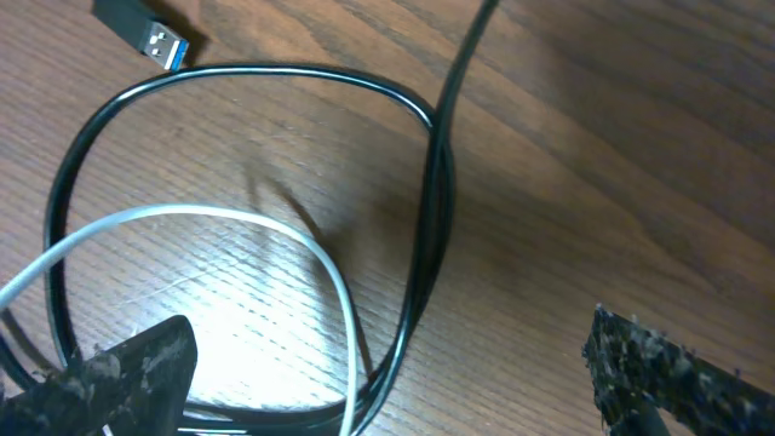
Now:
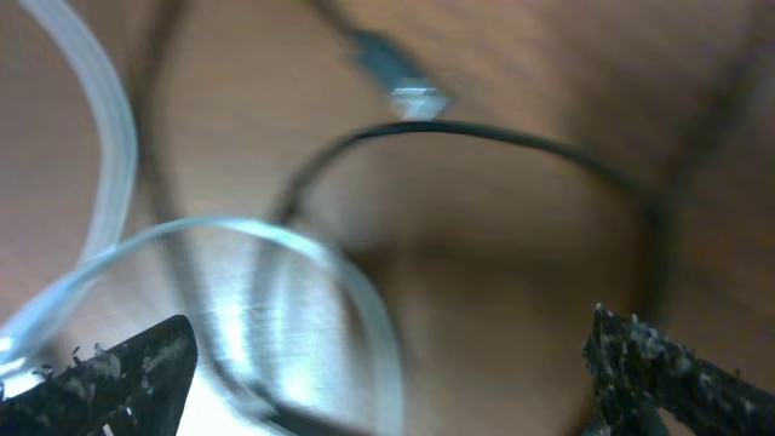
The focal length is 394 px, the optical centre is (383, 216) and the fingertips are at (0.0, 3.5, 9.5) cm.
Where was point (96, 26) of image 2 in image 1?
out of view
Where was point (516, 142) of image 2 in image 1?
[281, 73]
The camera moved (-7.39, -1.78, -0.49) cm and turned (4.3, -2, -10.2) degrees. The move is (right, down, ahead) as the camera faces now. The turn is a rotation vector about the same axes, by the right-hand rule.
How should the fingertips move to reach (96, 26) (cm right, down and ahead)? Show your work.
Same point in image 1: out of view, so can't triangulate
Estimated depth ≈ 17.1 cm
Right of the camera ≈ -12.6 cm
Down from the camera ≈ -8.4 cm
Offset = (right, down, depth) - fingertips = (-12.6, -8.4, 17.1) - (0.0, 3.5, 9.5) = (-12.6, -11.9, 7.6) cm
Would closing now pinch that exact spot? no
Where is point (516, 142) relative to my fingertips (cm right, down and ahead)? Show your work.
Same point in image 1: (281, 73)
Lens distortion: small
With the camera's turn undone = (281, 73) rotated by (-4.3, 2, 10.2) degrees = (321, 92)
Shift in x = 321 - 516 = -195 px
Pixels from centre = 321 - 383 = -62 px
Depth = (focal length × move right - pixels from centre × move ahead) / shift = (394 × (-7.39) - (-62) × (-0.49)) / (-195) = (-2911.66 - 30.38) / (-195) = -2942.04 / (-195) = 15.1 cm
Right of the camera = (x - centre x) × depth / focal length = (516 - 383) × 15.1 / 394 = 5.1 cm
Down from the camera = (y - centre y) × depth / focal length = (142 - 216) × 15.1 / 394 = -2.8 cm
Offset = (right, down, depth) - fingertips = (5.1, -2.8, 15.1) - (0.0, 3.5, 9.5) = (5.1, -6.3, 5.6) cm
Would closing now pinch that exact spot? no
